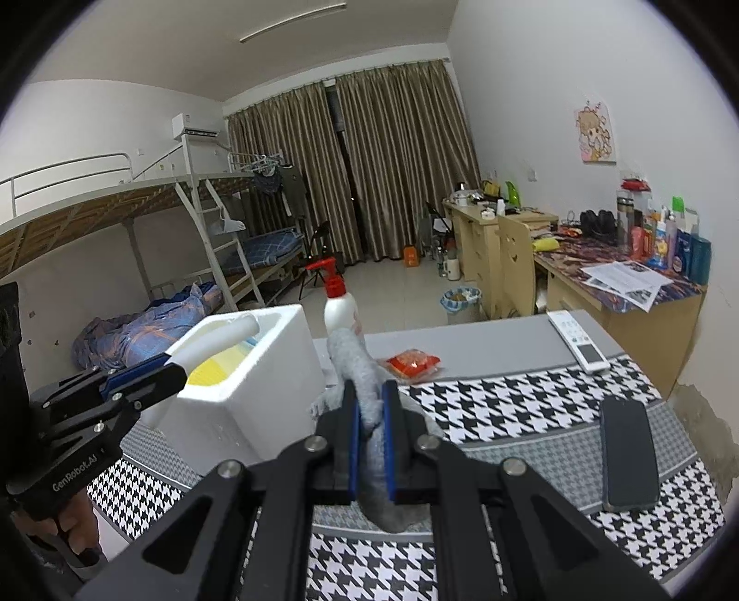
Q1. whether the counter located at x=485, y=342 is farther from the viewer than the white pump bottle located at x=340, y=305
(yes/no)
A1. Yes

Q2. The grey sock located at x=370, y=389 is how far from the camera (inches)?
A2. 4.4 in.

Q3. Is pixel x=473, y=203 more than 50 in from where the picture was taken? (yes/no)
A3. Yes

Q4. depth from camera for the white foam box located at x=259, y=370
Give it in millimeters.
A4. Estimated at 244 mm.

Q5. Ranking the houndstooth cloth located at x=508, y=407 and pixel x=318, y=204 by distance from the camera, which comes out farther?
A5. I'd go with pixel x=318, y=204.

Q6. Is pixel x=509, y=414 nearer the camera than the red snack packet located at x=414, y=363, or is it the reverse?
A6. Pixel x=509, y=414 sits closer.

